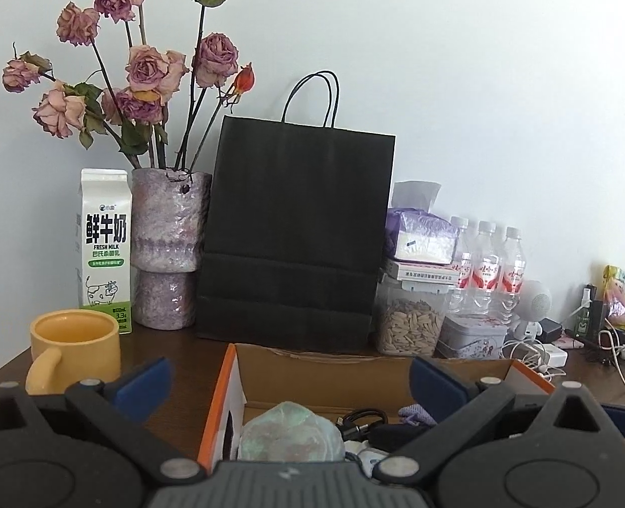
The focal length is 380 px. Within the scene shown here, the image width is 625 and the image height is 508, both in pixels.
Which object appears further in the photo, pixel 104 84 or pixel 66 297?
pixel 66 297

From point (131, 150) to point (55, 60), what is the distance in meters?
0.352

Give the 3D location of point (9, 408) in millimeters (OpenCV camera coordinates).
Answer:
(-75, 38, 64)

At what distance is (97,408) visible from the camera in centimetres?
7.3

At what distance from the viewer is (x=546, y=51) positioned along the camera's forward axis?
0.628m

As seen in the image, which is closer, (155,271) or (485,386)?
(485,386)

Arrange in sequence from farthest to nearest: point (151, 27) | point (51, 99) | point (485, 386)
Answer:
point (151, 27), point (51, 99), point (485, 386)

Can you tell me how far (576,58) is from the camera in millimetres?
636

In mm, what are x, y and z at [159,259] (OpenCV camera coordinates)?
(-216, 6, 500)

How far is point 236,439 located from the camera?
0.285m

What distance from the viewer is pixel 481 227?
642mm

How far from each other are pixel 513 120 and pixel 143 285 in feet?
2.445

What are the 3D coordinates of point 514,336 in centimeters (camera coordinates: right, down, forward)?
(41.1, 16.1, 66.5)

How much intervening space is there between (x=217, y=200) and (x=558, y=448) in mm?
508

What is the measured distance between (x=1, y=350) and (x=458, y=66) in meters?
1.148

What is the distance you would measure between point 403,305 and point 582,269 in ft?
1.712

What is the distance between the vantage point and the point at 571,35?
627 mm

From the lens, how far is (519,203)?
2.193 ft

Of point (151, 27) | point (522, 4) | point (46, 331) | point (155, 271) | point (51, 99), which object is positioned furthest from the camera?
point (522, 4)

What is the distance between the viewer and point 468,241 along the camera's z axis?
0.640 meters

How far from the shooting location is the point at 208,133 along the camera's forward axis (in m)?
0.581

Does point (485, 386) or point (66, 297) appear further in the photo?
point (66, 297)

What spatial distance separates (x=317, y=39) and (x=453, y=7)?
0.989ft
